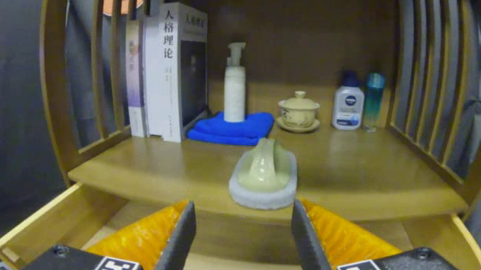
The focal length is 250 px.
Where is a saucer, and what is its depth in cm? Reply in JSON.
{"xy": [295, 129], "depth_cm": 47.7}
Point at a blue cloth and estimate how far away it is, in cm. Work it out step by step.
Location: (212, 129)
Edge pixels: (192, 129), (270, 129)
Span in pixels = 270 - 192 = 78 px
Actual span ~ 14.2 cm
Depth = focal length * actual span / span in pixels = 250 * 14.2 / 78 = 45.5 cm
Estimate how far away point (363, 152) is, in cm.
38.4
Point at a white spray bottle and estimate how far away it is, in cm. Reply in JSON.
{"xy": [233, 71], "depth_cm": 50.4}
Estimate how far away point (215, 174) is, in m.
0.312
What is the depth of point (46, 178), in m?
0.889
